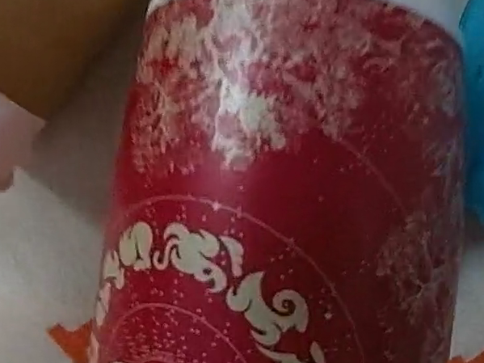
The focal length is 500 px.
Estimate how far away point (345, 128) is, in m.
0.074
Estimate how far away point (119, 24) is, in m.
0.121
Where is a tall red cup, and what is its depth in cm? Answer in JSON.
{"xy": [280, 281], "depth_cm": 7.2}
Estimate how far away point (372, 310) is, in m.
0.075
